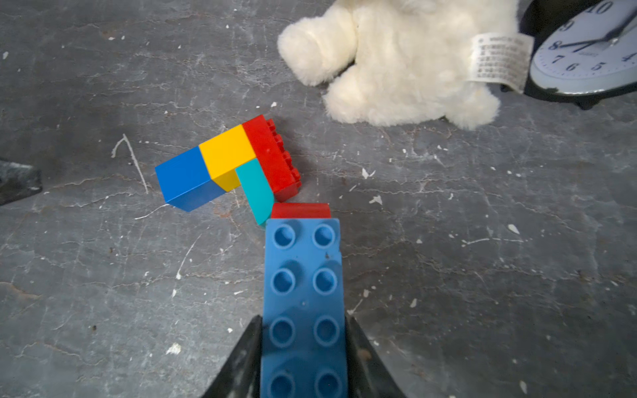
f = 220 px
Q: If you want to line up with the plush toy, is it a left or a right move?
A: right
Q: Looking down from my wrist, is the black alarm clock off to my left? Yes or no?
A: no
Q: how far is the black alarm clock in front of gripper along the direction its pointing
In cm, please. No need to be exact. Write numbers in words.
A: fourteen centimetres
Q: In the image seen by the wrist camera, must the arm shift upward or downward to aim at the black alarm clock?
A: up
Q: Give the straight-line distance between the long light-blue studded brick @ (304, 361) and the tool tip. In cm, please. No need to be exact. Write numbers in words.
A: two centimetres
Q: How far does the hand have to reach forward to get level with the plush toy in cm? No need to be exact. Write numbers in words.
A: ten centimetres
